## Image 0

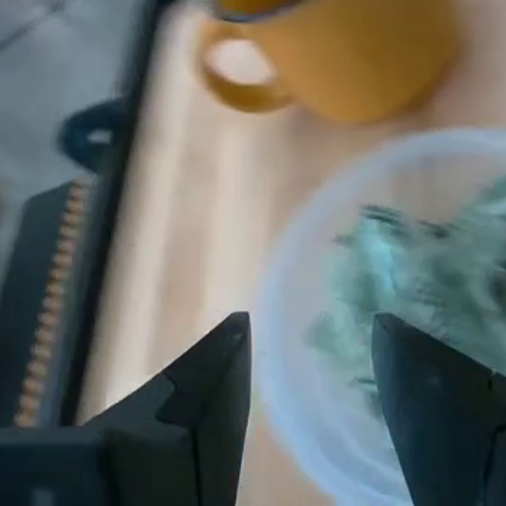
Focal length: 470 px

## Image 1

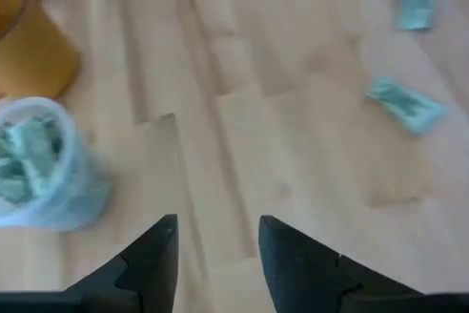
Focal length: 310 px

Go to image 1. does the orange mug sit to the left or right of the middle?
Left.
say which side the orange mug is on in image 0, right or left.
Right.
